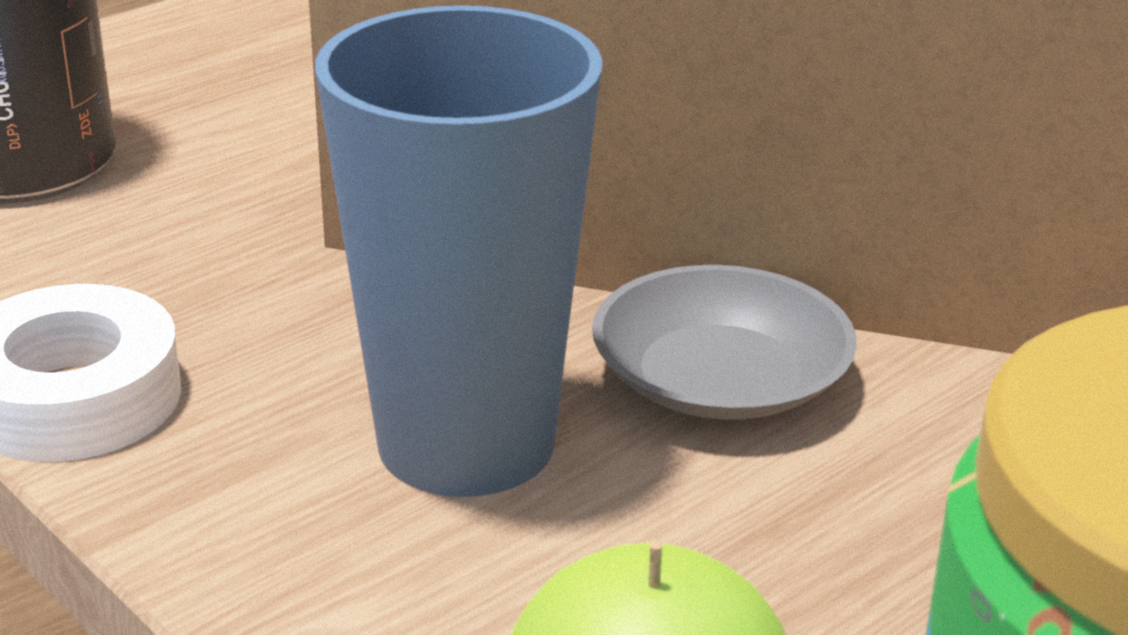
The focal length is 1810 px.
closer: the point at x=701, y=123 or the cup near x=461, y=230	The cup near x=461, y=230
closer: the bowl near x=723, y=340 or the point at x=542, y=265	The point at x=542, y=265
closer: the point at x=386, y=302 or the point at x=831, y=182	The point at x=386, y=302
